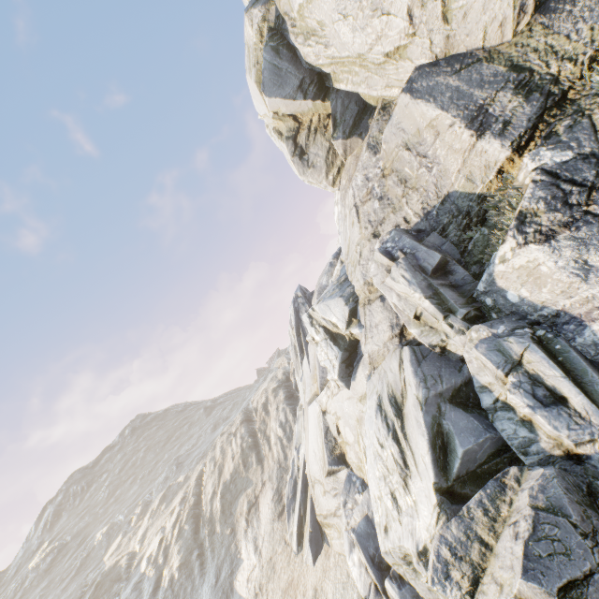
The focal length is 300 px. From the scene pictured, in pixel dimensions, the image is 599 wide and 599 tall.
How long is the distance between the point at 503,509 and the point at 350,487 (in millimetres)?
9099

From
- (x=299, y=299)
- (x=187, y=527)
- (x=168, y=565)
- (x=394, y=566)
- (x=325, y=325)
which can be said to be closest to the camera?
(x=394, y=566)

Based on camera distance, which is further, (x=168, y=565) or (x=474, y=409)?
(x=168, y=565)

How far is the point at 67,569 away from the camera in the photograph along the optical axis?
50.8 metres

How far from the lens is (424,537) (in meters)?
7.05

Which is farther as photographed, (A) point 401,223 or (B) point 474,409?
(A) point 401,223

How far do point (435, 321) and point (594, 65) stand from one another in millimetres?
6422

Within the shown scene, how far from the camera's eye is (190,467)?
48000 millimetres

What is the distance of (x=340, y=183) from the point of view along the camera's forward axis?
60.1ft

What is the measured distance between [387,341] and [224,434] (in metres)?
37.9

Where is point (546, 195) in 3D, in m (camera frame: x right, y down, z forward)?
(5.22, -2.21, 6.34)

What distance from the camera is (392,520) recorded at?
832 cm

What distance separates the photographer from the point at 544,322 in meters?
6.52

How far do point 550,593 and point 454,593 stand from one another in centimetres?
199

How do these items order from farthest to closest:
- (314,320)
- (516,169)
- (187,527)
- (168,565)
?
(187,527)
(168,565)
(314,320)
(516,169)

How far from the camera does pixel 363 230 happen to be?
13367mm

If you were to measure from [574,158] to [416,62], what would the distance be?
21.6 feet

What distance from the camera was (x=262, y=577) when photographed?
746 inches

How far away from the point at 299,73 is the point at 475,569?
18.2 m

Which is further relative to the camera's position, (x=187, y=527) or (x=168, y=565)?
(x=187, y=527)

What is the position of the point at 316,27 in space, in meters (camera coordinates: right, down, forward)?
(0.69, -10.83, 11.93)

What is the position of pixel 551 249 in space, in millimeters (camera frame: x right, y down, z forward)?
(5149, -1022, 6113)

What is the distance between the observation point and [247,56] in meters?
16.1
